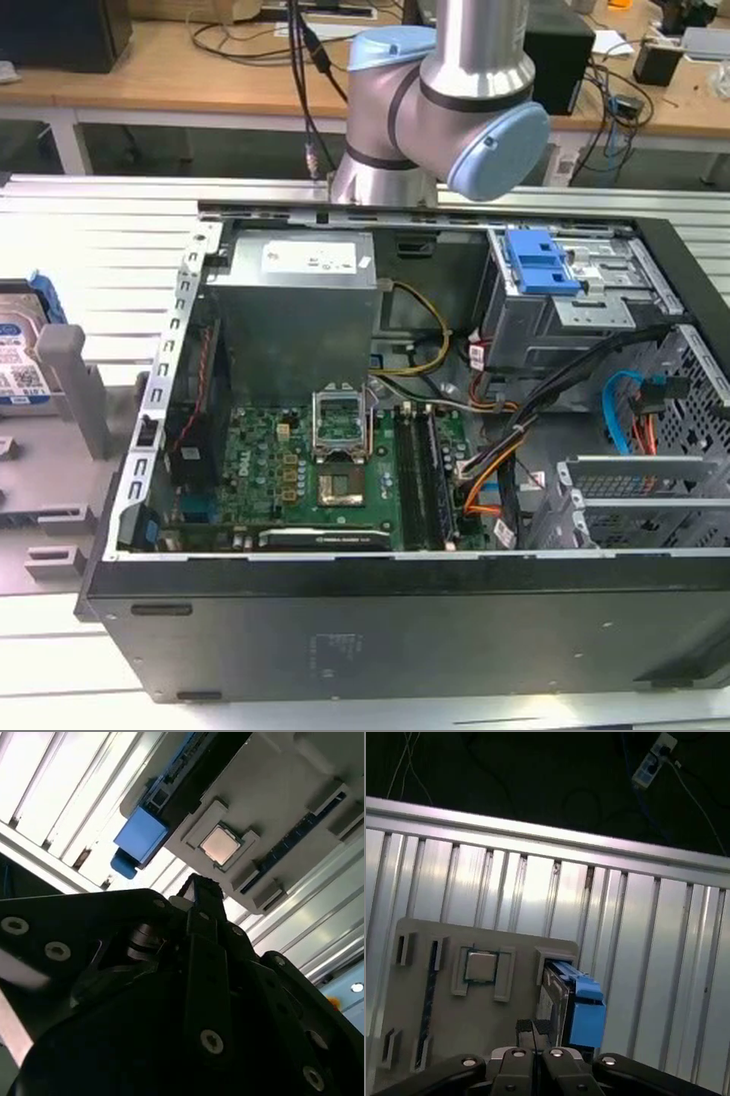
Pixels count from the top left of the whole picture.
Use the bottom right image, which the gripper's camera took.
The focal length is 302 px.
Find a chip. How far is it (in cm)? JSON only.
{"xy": [479, 965], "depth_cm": 32.9}
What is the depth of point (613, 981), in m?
0.352
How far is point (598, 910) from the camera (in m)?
0.355
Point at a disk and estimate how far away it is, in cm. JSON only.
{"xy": [555, 993], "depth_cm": 22.8}
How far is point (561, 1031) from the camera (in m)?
0.195
